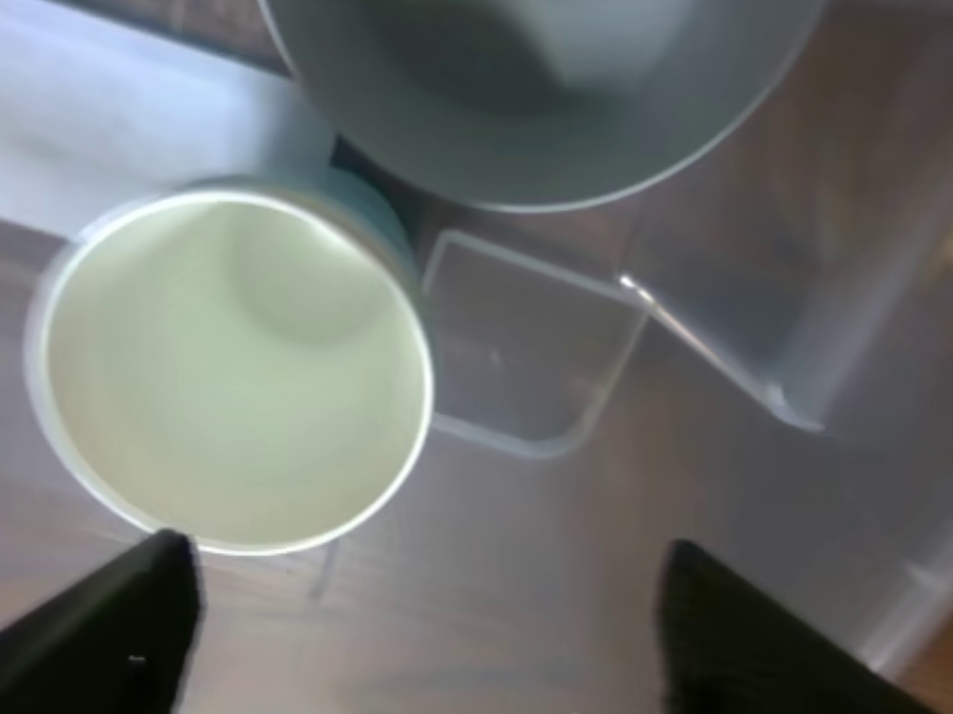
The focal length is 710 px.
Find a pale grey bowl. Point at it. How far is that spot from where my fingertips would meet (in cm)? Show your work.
Where the fingertips would meet: at (417, 594), depth ≈ 9.5 cm
Pale grey bowl: at (535, 74), depth ≈ 21.0 cm
Forward = object depth - fingertip depth = 21.0 - 9.5 = 11.5 cm
Right of the fingertips ≈ 3.5 cm
Down from the fingertips ≈ -11.3 cm
Distance = sqrt(forward^2 + right^2 + down^2) = sqrt(11.5^2 + 3.5^2 + (-11.3)^2) = 16.5 cm
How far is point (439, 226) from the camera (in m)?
0.233
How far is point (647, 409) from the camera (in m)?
0.260
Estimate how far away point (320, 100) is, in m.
0.151
